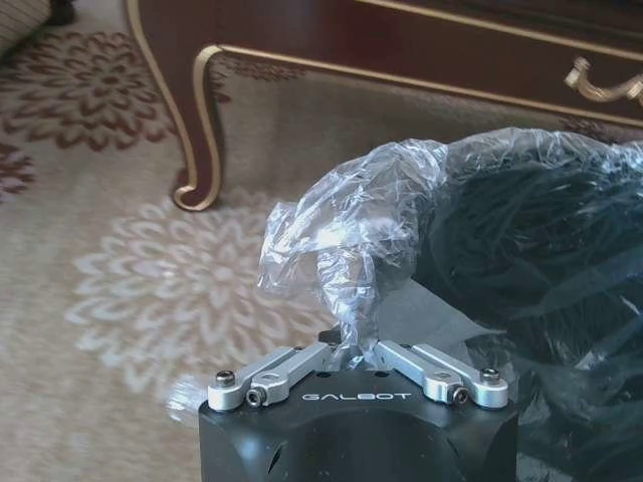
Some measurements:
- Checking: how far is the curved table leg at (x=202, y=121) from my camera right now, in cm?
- 61.4 centimeters
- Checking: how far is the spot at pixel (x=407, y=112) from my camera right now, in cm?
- 119.7 centimeters
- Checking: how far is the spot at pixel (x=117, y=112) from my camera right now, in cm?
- 91.0 centimeters
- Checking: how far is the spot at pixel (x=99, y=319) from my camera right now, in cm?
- 57.2 centimeters
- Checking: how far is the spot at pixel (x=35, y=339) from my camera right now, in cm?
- 53.4 centimeters
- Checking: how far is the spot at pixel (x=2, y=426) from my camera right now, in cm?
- 46.2 centimeters
